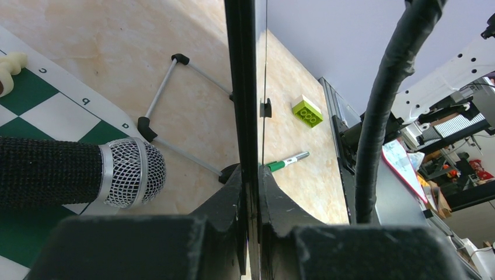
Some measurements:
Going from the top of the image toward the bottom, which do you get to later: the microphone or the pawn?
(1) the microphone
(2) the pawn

1

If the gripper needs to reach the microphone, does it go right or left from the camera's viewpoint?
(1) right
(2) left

2

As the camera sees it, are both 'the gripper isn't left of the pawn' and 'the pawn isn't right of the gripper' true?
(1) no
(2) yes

2

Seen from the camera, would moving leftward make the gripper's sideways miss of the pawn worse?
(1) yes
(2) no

2

